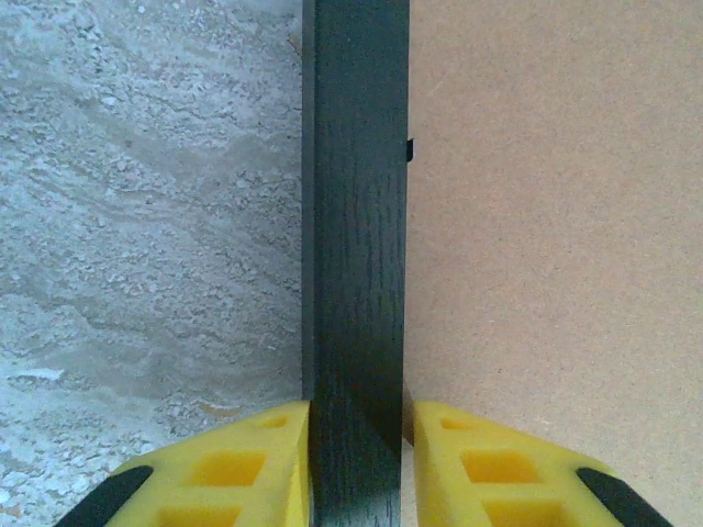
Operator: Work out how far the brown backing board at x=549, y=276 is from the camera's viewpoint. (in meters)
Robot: 0.120 m.
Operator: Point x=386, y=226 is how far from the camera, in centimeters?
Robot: 8.9 cm.
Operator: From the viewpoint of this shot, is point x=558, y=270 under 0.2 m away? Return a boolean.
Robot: True
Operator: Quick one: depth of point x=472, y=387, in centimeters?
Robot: 11.8 cm.
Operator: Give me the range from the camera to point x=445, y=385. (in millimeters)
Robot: 116 mm.
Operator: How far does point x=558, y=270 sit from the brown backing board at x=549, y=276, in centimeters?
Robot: 0.3 cm.
